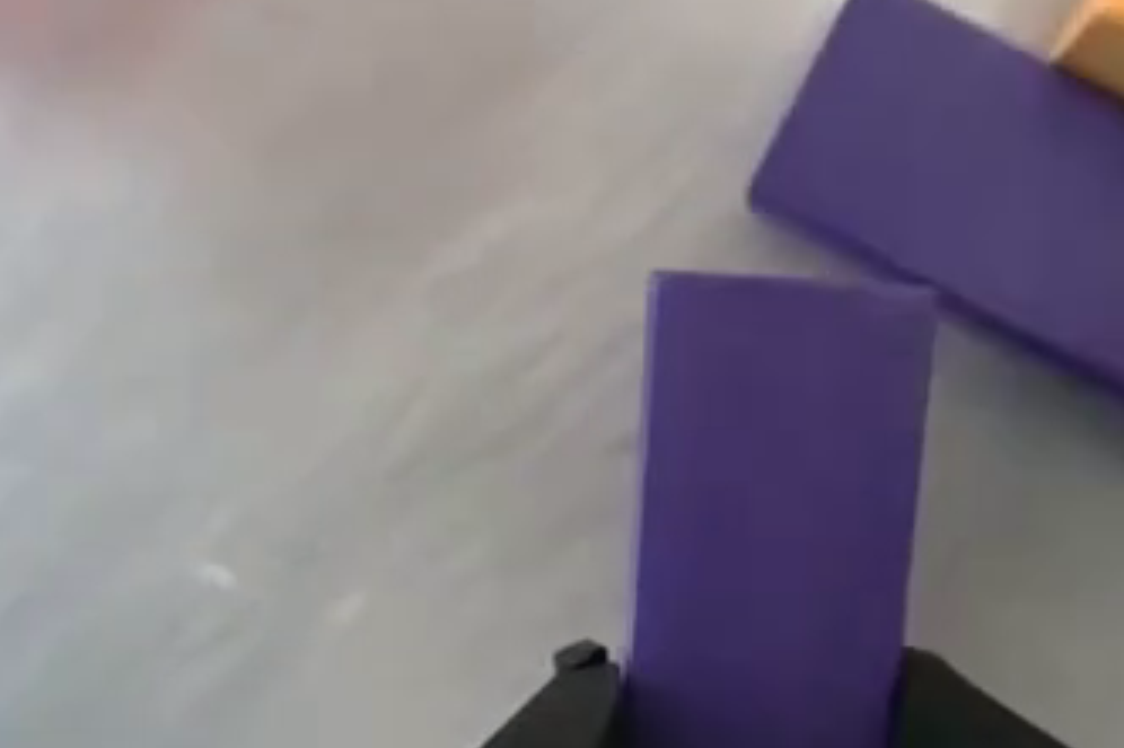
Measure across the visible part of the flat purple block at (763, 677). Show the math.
Physical size ≈ 2.3 cm
Edge pixels: (627, 666), (893, 689)
Size in the image = √((893 − 627)² + (689 − 666)²) = 267 px
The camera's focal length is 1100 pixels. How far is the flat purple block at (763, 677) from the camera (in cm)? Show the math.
Depth = focal length × physical size / size in the image = 1100 × 2.3 / 267 = 9.5 cm
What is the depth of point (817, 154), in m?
0.11
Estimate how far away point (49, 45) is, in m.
0.13
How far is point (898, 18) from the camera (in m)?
0.10
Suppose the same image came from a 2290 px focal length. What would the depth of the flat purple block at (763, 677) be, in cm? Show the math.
Depth = focal length × physical size / size in the image = 2290 × 2.3 / 267 = 19.7 cm
